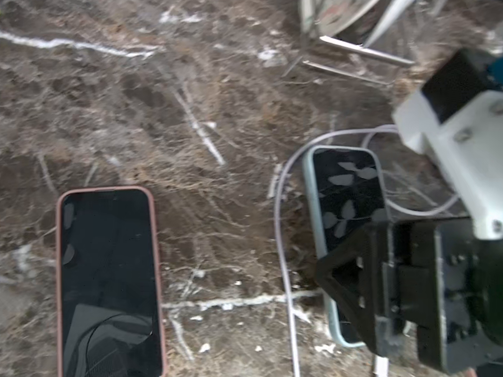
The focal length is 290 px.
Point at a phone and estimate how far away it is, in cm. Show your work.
Location: (111, 336)
Edges: (57, 297), (159, 291)
Apparent size = √((159 - 57)² + (297 - 291)²) = 102 px
Actual size ≈ 7.3 cm
Distance from the camera = focal length · actual size / apparent size = 290 · 7.3 / 102 = 20.8 cm
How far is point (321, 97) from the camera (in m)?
0.33
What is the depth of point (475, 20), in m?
0.43
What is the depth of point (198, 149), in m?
0.28
